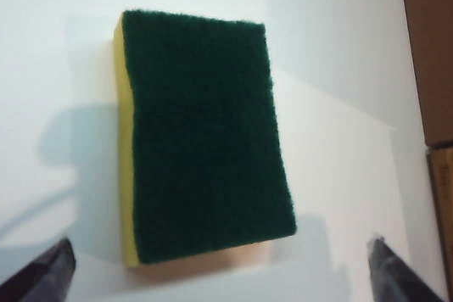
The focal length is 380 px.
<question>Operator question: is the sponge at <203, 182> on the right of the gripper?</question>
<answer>No.</answer>
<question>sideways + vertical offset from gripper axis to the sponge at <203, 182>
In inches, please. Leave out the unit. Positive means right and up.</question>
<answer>[-0.5, -1.1]</answer>
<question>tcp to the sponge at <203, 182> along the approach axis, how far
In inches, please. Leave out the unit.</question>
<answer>2.2</answer>
